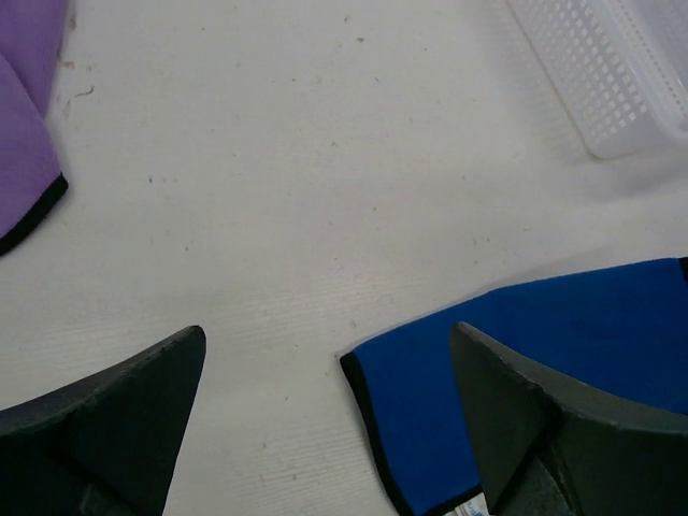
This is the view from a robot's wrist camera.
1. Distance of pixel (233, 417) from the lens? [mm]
305 mm
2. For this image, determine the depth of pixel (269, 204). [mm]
352 mm
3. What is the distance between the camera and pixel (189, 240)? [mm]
328 mm
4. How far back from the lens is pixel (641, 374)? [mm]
331 mm
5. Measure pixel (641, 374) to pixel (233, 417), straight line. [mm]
319 mm
